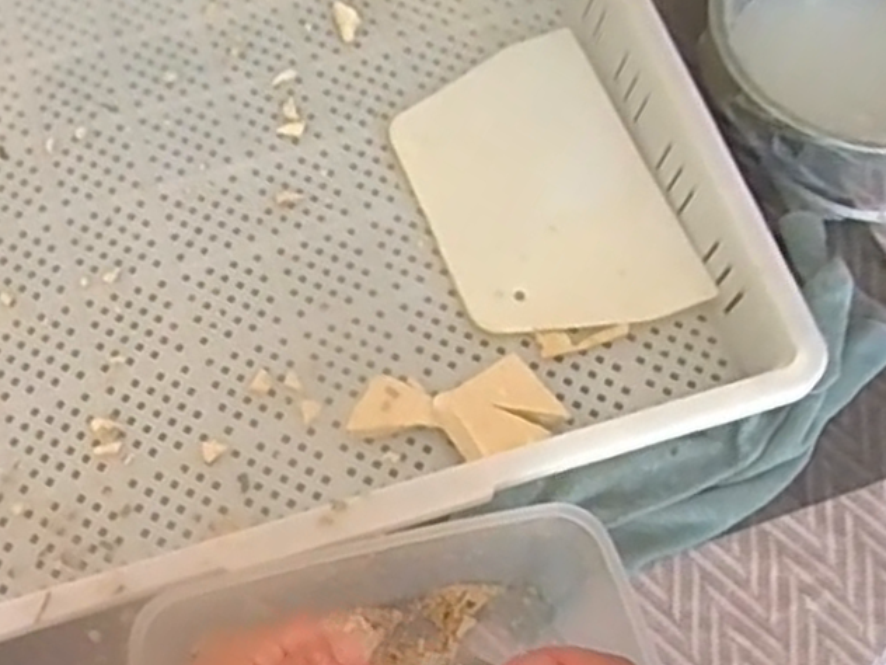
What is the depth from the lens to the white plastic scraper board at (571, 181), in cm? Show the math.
Edges: (501, 49), (653, 321)
Actual size across the view: about 17.0 cm
Apparent size = sqrt((653 - 501)^2 + (321 - 49)^2) = 312 px
Focal length: about 980 px
Distance = focal length * actual size / apparent size = 980 * 17.0 / 312 = 53.4 cm
